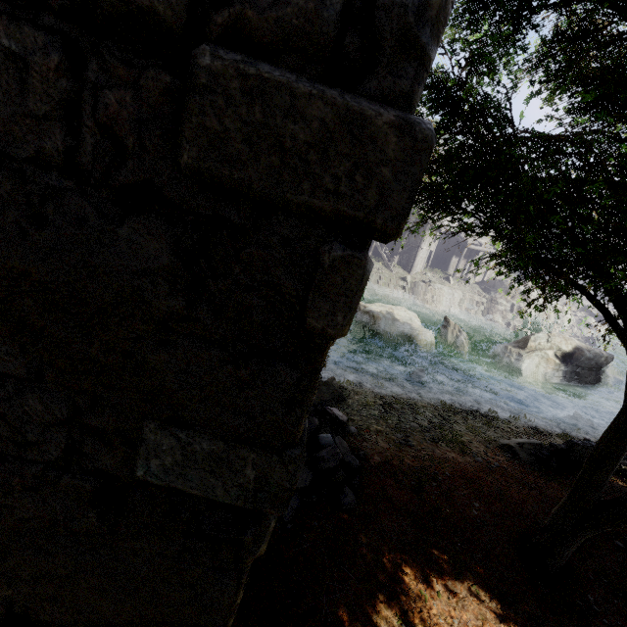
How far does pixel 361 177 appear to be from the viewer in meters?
0.94

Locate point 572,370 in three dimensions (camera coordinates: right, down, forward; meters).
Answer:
(18.71, 4.14, 22.64)

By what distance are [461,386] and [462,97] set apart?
51.5 feet

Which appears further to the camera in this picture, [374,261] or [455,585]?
[374,261]

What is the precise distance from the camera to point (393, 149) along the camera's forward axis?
91cm

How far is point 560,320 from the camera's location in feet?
132

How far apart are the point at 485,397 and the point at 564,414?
4721 mm

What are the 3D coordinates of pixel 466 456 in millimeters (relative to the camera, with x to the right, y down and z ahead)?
(4337, 4032, 8867)

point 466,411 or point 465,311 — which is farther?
point 465,311

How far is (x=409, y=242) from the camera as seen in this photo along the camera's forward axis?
3988cm

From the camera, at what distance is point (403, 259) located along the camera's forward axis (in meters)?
40.4

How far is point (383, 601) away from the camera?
4.58m

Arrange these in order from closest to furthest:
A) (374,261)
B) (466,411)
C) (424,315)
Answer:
(466,411) → (424,315) → (374,261)

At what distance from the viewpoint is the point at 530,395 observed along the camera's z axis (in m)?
19.1

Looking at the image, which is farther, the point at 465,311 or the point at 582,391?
the point at 465,311

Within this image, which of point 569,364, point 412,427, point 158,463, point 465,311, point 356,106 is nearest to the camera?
point 356,106

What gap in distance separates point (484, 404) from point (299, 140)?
16.7 m

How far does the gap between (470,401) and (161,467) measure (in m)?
15.9

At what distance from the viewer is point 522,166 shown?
4.34 metres

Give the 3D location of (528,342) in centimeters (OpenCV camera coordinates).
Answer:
(1520, 204, 2216)

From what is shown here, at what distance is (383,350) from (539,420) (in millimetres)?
8506

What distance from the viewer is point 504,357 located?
74.9 ft

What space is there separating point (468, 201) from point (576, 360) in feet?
76.8
